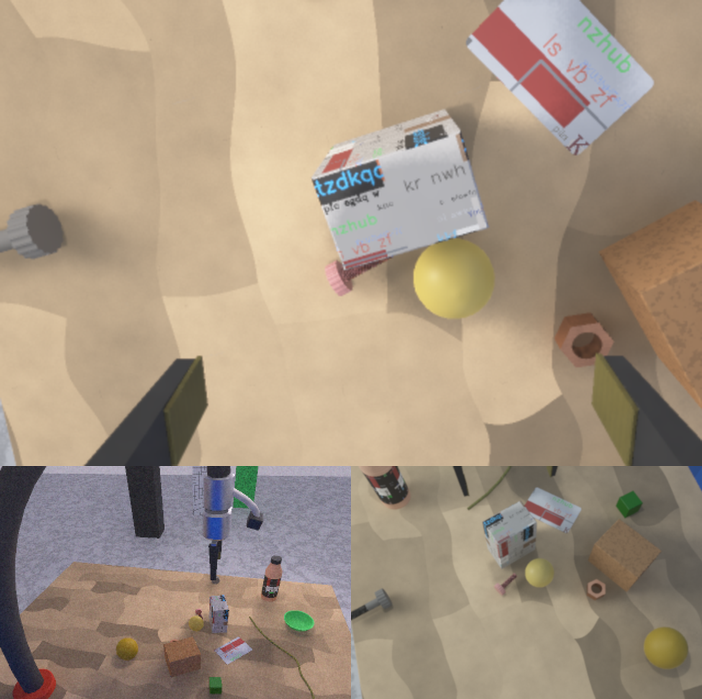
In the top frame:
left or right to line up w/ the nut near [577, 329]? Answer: The nut near [577, 329] lies to the gripper's right.
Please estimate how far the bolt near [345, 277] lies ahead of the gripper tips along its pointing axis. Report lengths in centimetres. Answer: Moving straight along its axis, the tool tip reaches the level of the bolt near [345, 277] after 18.0 centimetres.
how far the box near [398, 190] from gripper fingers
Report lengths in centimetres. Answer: The box near [398, 190] sits 11.0 centimetres from the gripper's fingertips.
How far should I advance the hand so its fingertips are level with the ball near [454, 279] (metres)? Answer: The along-axis distance from the fingertips to the ball near [454, 279] works out to 0.152 metres.
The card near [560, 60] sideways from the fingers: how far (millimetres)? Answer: The left/right displacement of the card near [560, 60] relative to the tool tip is 84 millimetres to the right.
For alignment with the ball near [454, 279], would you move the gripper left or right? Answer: For alignment with the ball near [454, 279], the direction of travel is right.
